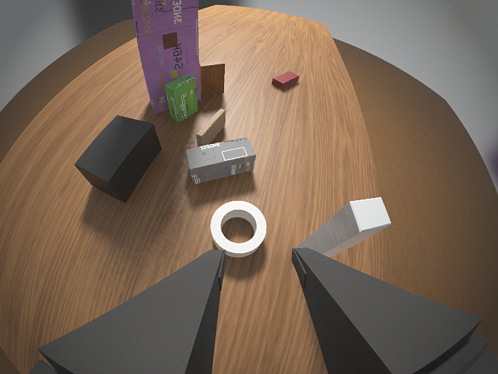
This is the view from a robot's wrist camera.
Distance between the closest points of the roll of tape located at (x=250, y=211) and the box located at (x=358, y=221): 33 millimetres
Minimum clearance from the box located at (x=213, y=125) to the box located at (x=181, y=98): 45 millimetres
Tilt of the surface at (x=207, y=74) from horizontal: 90 deg
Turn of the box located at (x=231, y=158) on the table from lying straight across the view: 20 deg
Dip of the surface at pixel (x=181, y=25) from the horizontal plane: 90 deg
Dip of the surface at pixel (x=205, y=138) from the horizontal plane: 90 deg
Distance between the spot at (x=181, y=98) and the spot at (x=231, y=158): 115 millimetres
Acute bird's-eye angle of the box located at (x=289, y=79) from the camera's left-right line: 50 deg
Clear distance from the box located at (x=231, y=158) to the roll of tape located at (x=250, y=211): 40 millimetres
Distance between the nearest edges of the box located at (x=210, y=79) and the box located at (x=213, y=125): 75 millimetres
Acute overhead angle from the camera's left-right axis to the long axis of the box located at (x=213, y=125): 66 deg
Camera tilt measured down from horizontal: 58 deg
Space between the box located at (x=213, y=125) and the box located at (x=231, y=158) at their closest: 14 millimetres
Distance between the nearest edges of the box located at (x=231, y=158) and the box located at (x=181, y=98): 78 millimetres
